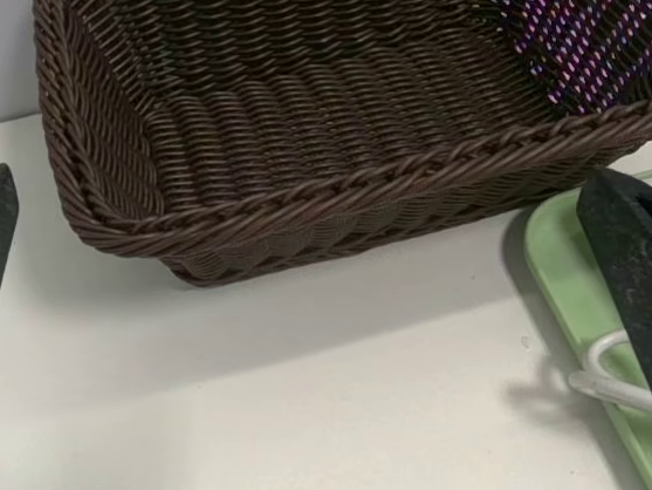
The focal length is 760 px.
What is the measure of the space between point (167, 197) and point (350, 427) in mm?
158

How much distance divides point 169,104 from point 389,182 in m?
0.198

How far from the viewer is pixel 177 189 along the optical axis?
41.2 cm

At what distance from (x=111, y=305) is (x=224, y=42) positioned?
168 millimetres

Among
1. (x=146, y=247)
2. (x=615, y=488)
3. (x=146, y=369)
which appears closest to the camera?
(x=146, y=247)

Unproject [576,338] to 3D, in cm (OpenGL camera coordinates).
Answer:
(11.1, -4.2, -36.0)

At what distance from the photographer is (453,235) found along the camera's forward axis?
40.5cm

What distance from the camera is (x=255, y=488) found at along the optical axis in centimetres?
33.5

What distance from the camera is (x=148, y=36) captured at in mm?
422

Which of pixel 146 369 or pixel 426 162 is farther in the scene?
pixel 146 369

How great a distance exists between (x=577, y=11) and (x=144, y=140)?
249 millimetres

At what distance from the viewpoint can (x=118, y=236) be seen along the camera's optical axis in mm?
288

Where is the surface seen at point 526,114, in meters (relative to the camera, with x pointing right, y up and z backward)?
(0.110, 0.073, -0.435)

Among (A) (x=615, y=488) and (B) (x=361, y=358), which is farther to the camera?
(B) (x=361, y=358)

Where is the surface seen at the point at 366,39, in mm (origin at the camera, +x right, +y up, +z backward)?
(24, 126, -465)

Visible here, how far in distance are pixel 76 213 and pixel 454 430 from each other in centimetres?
19.0

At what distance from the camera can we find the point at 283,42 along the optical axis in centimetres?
45.1

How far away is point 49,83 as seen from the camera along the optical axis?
1.091 feet

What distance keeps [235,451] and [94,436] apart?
0.068 metres

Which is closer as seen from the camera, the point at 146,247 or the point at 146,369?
the point at 146,247

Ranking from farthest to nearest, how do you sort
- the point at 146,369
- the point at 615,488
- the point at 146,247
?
the point at 146,369 > the point at 615,488 > the point at 146,247

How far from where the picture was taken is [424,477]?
336 millimetres

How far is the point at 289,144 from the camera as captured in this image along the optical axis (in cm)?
43.0
